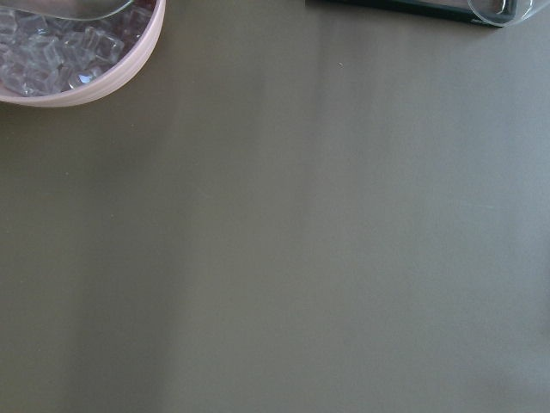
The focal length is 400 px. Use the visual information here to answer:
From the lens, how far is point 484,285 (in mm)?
397

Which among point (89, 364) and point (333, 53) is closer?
point (89, 364)

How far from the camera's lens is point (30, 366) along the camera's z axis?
1.191ft

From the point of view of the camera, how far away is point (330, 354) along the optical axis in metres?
0.38

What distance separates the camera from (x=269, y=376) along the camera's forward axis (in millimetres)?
377

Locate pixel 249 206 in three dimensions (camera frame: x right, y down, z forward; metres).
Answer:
(-0.026, 0.001, 0.386)

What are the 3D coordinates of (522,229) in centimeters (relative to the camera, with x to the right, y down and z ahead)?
(25.0, 2.4, 40.3)

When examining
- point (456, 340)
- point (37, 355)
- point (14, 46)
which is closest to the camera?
point (14, 46)

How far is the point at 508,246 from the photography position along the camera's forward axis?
1.315 ft

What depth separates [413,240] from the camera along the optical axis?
39.5 cm

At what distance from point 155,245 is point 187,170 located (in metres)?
0.08

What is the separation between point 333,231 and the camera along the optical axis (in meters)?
0.39

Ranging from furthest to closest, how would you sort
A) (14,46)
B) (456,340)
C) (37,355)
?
(456,340), (37,355), (14,46)

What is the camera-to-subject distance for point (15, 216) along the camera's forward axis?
370 millimetres

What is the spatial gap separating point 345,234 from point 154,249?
184 mm

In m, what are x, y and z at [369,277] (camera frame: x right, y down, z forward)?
(0.092, 0.071, 0.390)

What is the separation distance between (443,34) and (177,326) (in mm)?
395

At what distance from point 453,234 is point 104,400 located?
0.37 meters

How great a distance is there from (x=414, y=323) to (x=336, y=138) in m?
0.20

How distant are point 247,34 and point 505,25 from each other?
263 millimetres

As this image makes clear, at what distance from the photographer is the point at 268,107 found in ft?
1.29

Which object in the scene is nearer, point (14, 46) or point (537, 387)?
point (14, 46)
